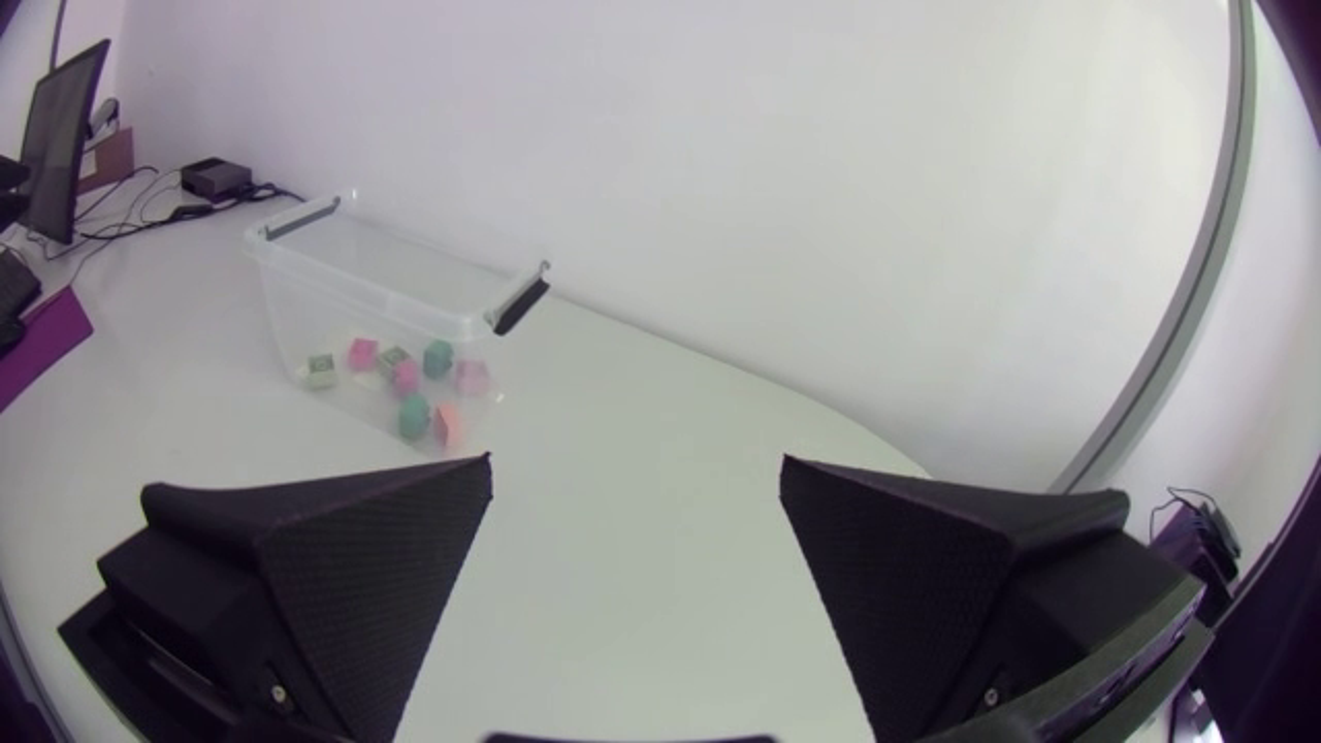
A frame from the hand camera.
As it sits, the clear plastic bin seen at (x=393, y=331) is 179 millimeters tall.
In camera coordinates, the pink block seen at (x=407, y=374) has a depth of 365 millimeters.
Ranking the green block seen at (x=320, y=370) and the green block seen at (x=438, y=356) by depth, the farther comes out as the green block seen at (x=320, y=370).
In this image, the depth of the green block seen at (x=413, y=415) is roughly 403 millimeters.
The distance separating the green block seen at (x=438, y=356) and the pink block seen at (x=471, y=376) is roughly 34 millimeters.
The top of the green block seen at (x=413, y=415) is 53 millimeters above the tabletop.
